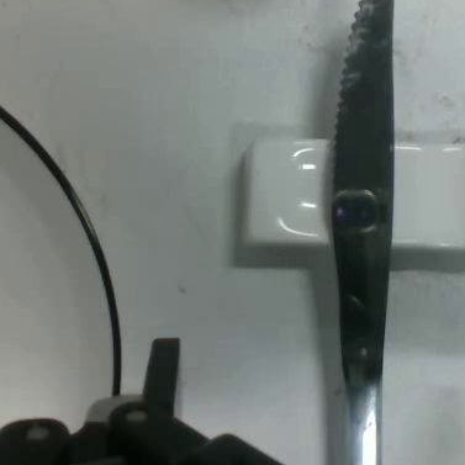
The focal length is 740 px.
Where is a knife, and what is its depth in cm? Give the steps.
Pixel: (363, 132)
Edges: (332, 211), (391, 212)
Apparent span = sqrt((391 - 332)**2 + (212 - 211)**2) = 59 px
Actual span ~ 1.5 cm
Distance from the camera = focal length * actual span / apparent span = 740 * 1.5 / 59 = 18.8 cm
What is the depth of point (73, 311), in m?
0.215
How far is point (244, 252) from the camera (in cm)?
21.8
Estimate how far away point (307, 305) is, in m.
0.216
